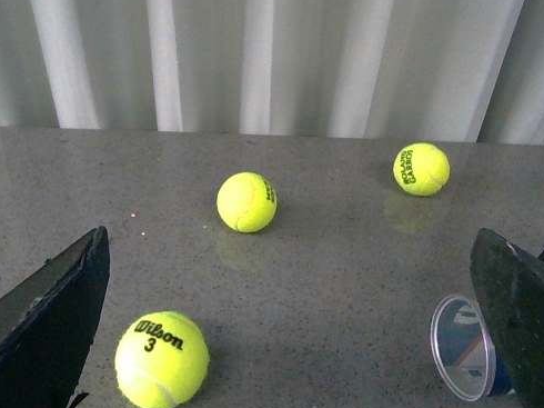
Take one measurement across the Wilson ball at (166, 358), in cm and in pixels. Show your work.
Physical span ~ 6.8 cm
Edges: (116, 376), (207, 345)
Apparent span = sqrt((207 - 116)**2 + (376 - 345)**2) = 96 px
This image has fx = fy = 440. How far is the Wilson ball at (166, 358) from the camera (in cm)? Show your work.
Distance from the camera = focal length * physical span / apparent span = 440 * 6.8 / 96 = 31.2 cm
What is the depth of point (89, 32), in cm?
63.3
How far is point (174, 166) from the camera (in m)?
0.62
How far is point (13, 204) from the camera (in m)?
0.54
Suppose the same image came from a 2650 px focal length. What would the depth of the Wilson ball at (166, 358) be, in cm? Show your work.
Distance from the camera = focal length * physical span / apparent span = 2650 * 6.8 / 96 = 187.7 cm
